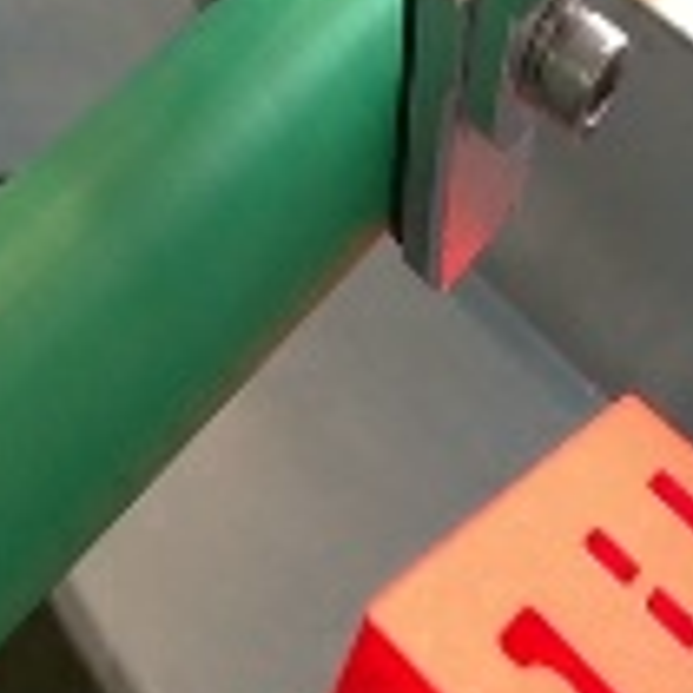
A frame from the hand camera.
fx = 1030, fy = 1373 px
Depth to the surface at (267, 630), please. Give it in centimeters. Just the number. 33
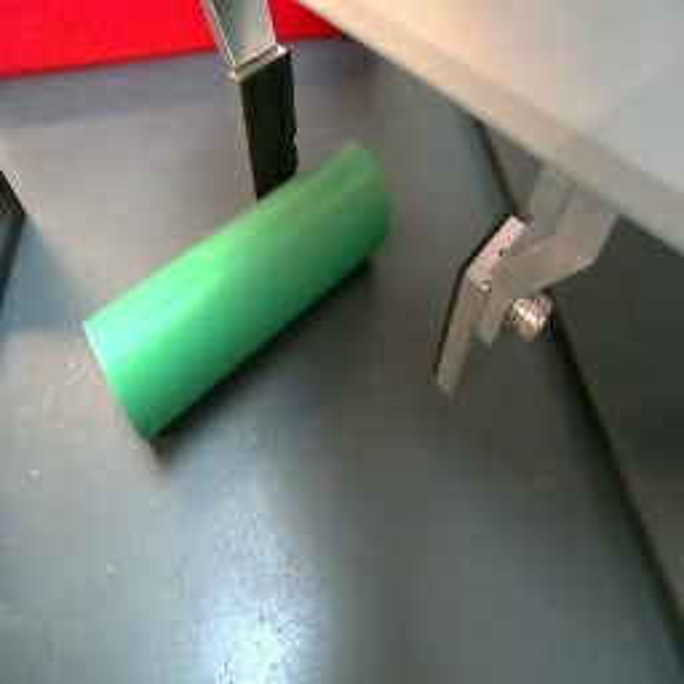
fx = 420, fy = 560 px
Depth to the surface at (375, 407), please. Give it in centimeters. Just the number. 14
